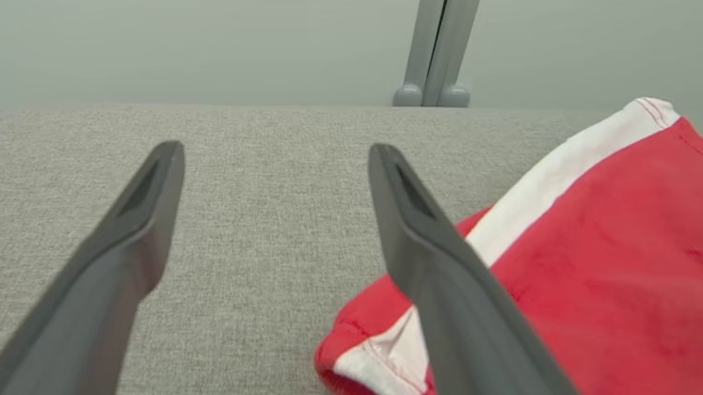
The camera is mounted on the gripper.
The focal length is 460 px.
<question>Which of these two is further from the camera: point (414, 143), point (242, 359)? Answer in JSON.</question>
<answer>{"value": "point (414, 143)"}</answer>
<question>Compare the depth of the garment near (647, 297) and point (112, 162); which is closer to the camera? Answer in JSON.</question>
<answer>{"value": "garment near (647, 297)"}</answer>
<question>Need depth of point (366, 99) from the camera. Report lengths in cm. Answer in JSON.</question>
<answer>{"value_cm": 66.4}</answer>
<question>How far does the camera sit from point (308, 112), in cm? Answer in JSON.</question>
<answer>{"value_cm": 34.1}</answer>
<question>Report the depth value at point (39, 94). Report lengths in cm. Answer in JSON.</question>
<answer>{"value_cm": 58.3}</answer>
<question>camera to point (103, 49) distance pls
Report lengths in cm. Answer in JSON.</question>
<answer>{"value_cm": 55.5}</answer>
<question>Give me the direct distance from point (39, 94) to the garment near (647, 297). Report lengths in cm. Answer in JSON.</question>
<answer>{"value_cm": 69.9}</answer>
